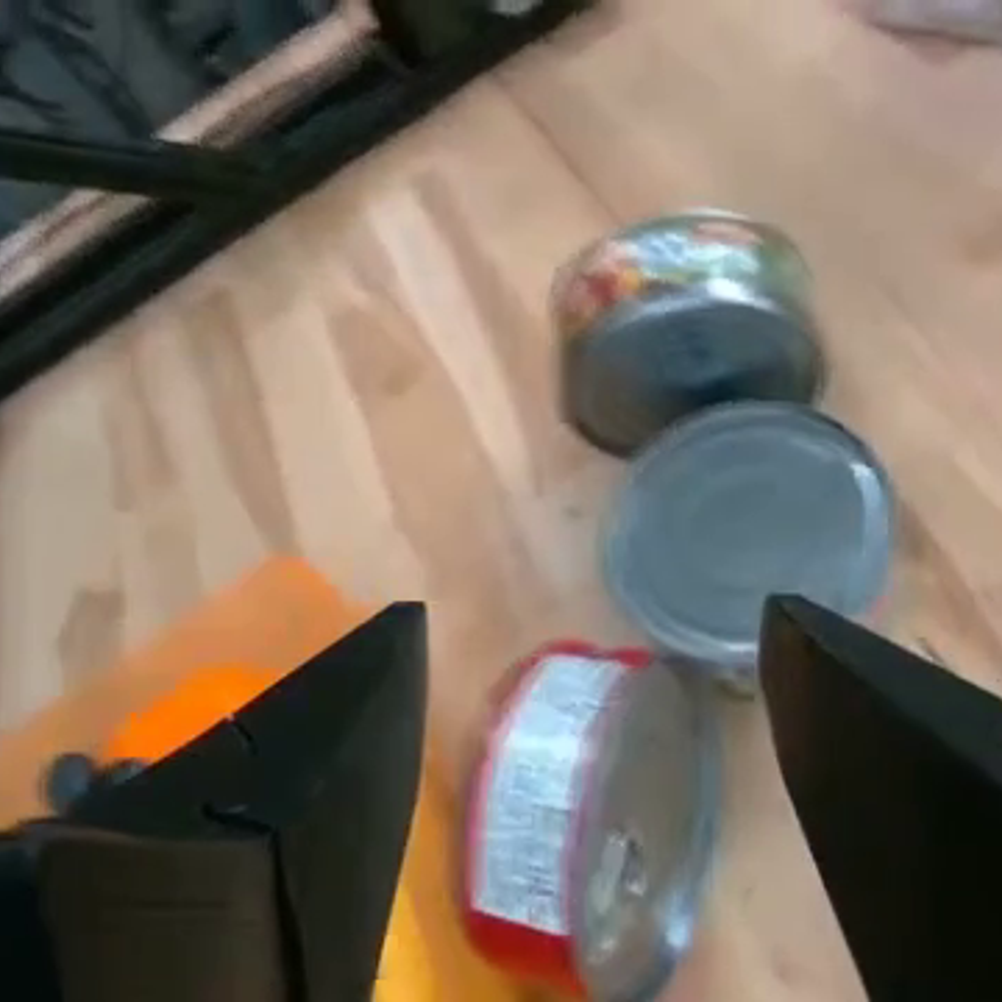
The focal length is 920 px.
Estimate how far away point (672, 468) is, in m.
0.281
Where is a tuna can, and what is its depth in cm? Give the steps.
Location: (683, 293)
Opposite edges: (559, 361), (808, 288)
Span in pixels = sqrt((808 - 559)**2 + (361 - 288)**2) = 259 px
True span ~ 7.6 cm
Distance from the camera = focal length * true span / span in pixels = 920 * 7.6 / 259 = 27.0 cm
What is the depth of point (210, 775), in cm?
6.5
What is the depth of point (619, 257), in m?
0.268
